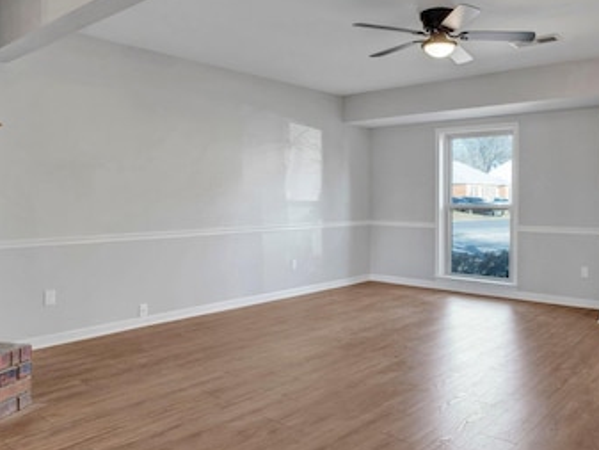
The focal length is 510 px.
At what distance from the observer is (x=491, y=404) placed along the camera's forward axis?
281cm

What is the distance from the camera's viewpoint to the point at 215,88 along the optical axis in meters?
5.46

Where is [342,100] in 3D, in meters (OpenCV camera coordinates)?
(0.61, -1.68, 6.82)

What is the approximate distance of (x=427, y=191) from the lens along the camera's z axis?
669 centimetres

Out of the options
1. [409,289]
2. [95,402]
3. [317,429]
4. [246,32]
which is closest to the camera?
[317,429]

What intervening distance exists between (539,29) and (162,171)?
11.8ft

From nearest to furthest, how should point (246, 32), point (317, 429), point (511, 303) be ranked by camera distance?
1. point (317, 429)
2. point (246, 32)
3. point (511, 303)

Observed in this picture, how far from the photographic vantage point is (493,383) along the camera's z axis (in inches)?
124

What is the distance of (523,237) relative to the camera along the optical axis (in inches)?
223

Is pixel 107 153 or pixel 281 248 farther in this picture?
pixel 281 248

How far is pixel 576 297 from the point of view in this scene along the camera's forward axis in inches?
204

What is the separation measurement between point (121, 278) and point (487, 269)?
415cm

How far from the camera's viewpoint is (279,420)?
2825 millimetres

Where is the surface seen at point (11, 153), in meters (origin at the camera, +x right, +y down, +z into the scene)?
(-2.12, -0.55, 4.32)

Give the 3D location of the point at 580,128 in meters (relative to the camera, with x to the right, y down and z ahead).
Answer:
(3.10, -1.06, 5.11)

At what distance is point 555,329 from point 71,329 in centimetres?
416

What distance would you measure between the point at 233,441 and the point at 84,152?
301cm

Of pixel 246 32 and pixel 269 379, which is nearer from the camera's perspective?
pixel 269 379

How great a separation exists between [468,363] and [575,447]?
4.26 ft

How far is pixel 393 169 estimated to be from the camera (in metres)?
7.07

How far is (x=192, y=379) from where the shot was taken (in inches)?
139

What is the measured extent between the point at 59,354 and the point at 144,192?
5.03ft
